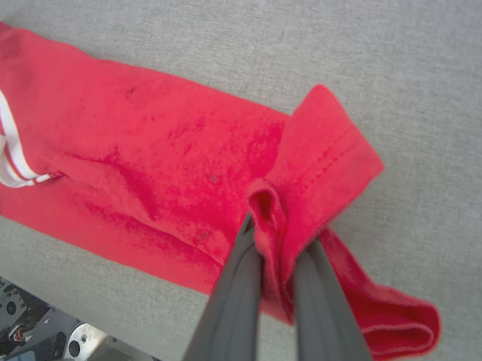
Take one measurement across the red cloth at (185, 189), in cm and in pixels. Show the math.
True size ≈ 14.1 cm
Opposite edges: (154, 274), (221, 92)
Size in the image = sqrt((221 - 154)^2 + (274 - 92)^2) = 194 px
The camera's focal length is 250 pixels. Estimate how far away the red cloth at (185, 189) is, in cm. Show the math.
Depth = focal length * true size / size in the image = 250 * 14.1 / 194 = 18.2 cm
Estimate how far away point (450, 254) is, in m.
0.15
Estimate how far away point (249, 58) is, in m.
0.18
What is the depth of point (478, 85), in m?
0.15
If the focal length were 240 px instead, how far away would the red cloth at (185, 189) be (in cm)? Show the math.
Depth = focal length * true size / size in the image = 240 * 14.1 / 194 = 17.4 cm
